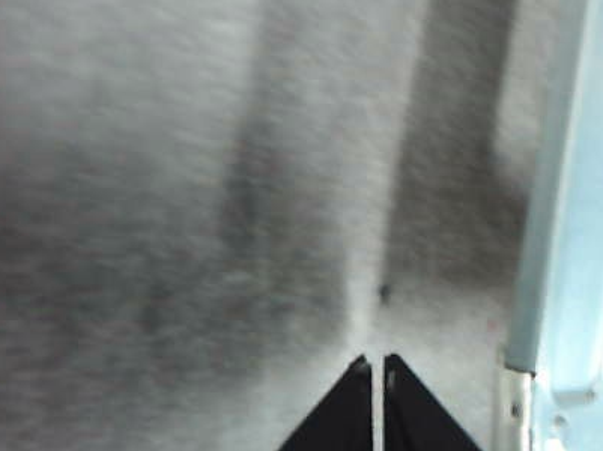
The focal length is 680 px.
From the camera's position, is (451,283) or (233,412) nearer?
(233,412)

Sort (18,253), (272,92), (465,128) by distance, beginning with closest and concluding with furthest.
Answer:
(18,253)
(272,92)
(465,128)

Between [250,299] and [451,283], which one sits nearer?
[250,299]

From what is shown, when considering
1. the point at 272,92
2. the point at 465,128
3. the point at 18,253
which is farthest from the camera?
the point at 465,128

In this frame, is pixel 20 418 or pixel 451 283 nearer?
pixel 20 418

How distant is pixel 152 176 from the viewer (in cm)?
11.5

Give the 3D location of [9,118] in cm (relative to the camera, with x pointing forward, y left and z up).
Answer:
(10.1, 4.0, 1.5)

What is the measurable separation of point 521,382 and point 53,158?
0.084 meters

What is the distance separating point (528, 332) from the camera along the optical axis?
11.7 centimetres

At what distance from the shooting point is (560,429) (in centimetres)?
12.0

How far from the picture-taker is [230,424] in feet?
0.425

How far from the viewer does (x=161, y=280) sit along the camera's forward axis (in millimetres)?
118

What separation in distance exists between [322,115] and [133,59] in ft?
0.130

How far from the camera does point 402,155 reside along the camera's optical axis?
0.151 metres

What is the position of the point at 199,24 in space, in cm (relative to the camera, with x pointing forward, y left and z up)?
(11.7, 1.7, 3.4)

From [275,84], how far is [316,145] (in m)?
0.015

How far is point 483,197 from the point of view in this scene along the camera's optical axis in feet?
0.566

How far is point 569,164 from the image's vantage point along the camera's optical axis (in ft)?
0.386

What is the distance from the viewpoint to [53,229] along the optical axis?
10.7 cm

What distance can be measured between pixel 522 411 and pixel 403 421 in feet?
0.107

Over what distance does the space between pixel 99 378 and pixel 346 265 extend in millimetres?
54

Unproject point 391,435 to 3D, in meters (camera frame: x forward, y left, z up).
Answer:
(0.096, -0.013, -0.030)
